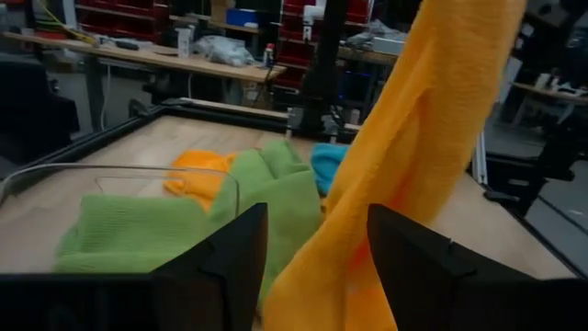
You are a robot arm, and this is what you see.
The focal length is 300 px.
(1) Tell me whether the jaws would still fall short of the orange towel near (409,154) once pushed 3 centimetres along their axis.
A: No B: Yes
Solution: A
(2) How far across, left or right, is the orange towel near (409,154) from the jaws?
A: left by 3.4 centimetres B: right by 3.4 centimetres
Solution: B
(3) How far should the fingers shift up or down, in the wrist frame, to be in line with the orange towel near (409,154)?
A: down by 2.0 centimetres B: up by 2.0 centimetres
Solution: B
